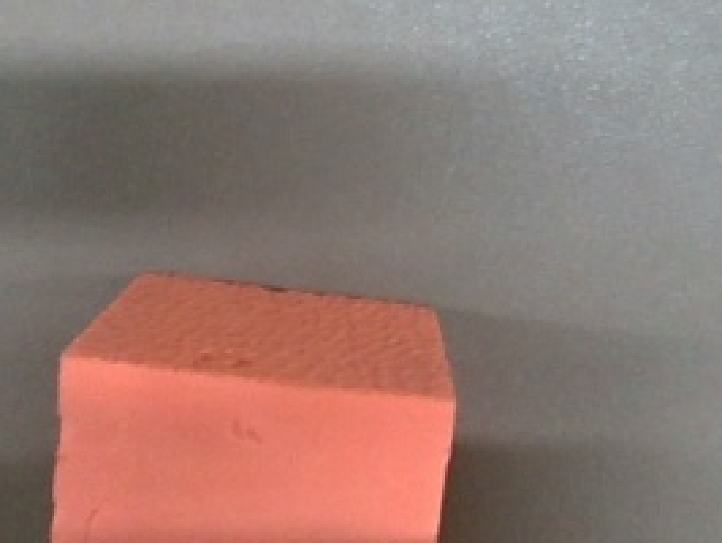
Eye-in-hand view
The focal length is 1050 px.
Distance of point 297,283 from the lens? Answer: about 211 mm
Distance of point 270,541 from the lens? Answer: about 160 mm
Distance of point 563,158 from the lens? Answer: about 206 mm
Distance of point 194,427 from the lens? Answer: about 157 mm
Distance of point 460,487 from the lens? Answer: about 219 mm
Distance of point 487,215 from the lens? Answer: about 208 mm
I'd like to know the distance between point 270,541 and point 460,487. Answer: about 69 mm
